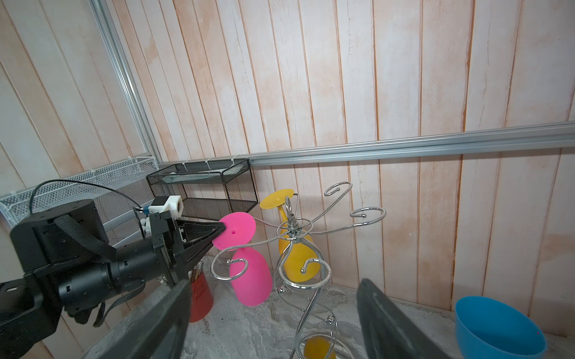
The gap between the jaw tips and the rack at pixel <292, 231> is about 20.6 centimeters.
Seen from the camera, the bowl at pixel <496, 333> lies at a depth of 30.4 centimeters.
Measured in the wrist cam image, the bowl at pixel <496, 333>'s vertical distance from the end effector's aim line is 24.8 centimeters down.
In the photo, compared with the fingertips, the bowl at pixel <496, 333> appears lower.
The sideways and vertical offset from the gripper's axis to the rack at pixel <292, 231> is 3.0 centimeters right and 11.4 centimeters down.
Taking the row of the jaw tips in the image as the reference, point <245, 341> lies below it.
